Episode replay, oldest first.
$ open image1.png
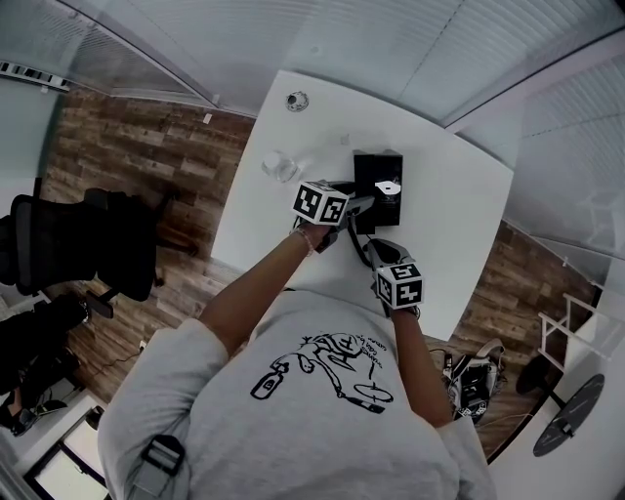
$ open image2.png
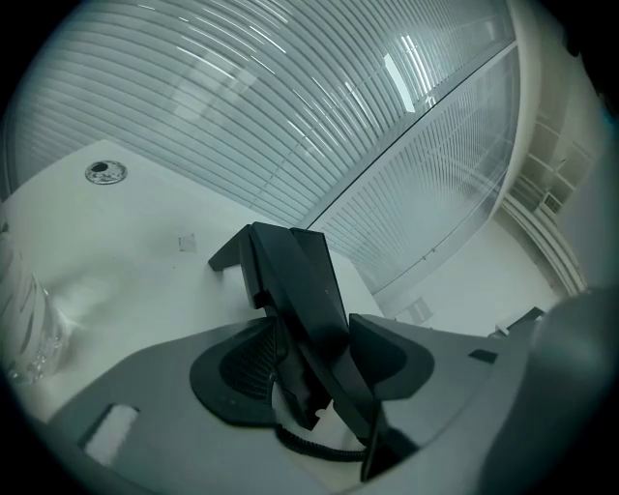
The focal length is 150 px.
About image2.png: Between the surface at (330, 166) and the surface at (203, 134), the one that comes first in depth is the surface at (203, 134).
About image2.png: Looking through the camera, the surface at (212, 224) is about 7.9 in away.
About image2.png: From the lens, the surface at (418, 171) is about 16.7 in away.
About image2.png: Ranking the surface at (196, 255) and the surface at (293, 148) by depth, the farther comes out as the surface at (293, 148).
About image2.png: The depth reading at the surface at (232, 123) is 8.1 in.
